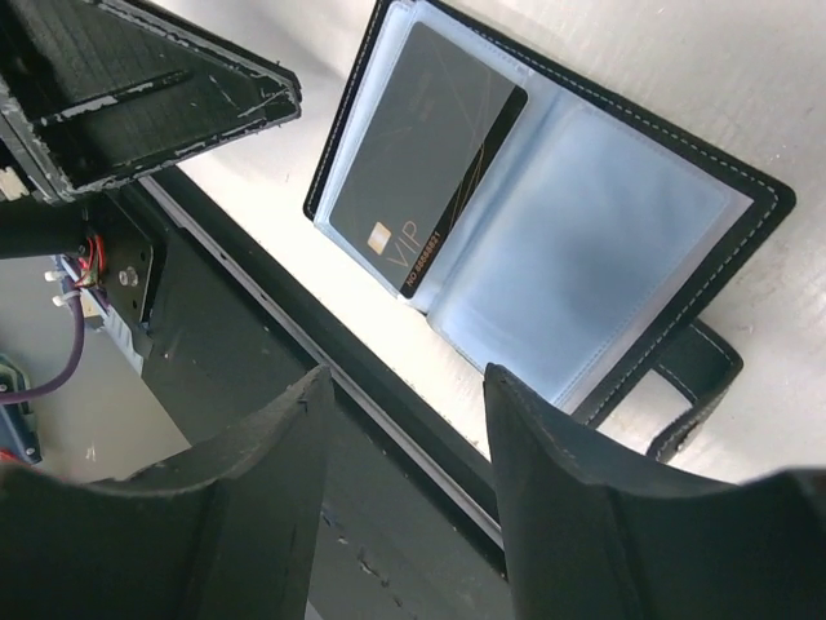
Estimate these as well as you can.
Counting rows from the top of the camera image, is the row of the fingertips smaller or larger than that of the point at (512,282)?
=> larger
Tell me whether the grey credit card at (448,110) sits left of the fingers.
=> nope
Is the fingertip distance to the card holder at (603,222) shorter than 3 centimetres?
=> nope
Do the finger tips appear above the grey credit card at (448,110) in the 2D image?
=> nope
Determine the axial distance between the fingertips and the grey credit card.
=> 8 centimetres
